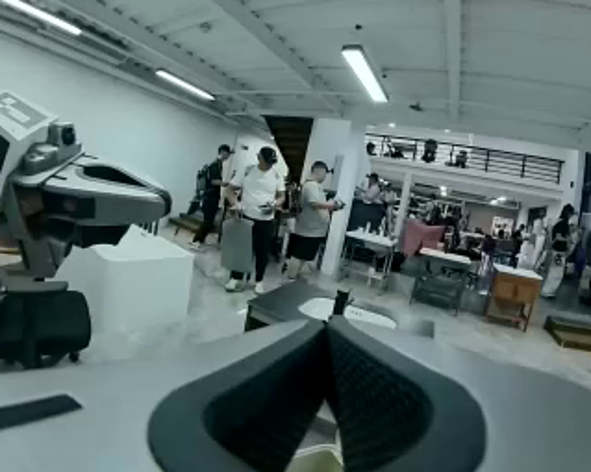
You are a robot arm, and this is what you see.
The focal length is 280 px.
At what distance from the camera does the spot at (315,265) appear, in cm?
470.6 cm

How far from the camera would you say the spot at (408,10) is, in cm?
165.2 cm

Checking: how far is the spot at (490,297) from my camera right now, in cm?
343.8 cm

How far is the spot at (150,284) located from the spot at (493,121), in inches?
178.1 in

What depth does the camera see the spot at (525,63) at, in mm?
1750 mm

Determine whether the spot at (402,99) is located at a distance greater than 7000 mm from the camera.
no

